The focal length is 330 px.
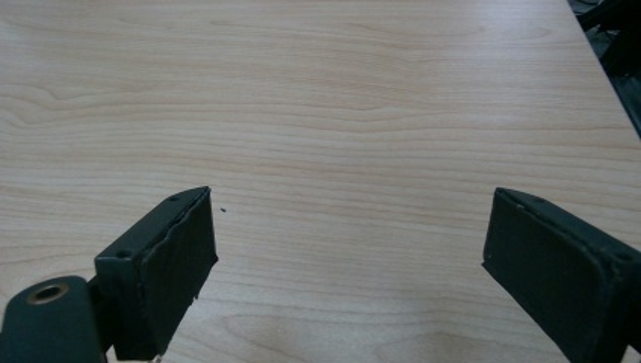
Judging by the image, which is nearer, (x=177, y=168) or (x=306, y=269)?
(x=306, y=269)

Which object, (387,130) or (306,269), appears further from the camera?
(387,130)

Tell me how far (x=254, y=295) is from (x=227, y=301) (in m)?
0.01

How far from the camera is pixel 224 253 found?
14.2cm

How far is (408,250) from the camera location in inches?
5.35

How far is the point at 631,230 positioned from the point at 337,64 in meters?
0.17

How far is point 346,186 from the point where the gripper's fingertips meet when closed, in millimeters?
46

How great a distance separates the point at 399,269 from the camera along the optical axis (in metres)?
0.13

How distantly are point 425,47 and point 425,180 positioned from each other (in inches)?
4.52

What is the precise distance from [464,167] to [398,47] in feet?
0.36

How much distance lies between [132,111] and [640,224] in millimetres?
269

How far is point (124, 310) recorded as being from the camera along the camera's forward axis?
0.207 feet

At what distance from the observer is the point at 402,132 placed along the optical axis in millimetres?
177

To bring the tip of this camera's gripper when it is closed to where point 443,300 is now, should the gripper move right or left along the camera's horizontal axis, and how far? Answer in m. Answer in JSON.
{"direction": "right", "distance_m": 0.038}

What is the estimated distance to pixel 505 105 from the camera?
18.3 cm

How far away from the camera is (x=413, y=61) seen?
215 mm

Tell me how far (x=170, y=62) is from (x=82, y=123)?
73mm

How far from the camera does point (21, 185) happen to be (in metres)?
0.18

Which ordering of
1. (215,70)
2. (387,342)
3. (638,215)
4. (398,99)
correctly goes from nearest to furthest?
(387,342) < (638,215) < (398,99) < (215,70)

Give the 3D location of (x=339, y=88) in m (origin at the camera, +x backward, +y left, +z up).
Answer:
(-0.204, -0.012, 0.057)

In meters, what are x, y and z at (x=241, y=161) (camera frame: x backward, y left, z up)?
(-0.174, 0.042, 0.011)

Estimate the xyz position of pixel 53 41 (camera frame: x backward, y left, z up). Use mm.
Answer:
(-276, 225, 118)

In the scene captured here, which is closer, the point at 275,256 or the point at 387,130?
the point at 275,256

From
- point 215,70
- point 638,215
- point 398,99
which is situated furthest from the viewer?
point 215,70

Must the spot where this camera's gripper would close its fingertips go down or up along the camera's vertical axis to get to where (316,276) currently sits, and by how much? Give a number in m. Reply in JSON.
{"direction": "down", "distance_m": 0.032}

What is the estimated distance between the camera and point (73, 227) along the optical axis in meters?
0.16

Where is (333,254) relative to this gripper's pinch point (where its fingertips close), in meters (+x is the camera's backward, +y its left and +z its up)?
(-0.025, 0.003, -0.024)
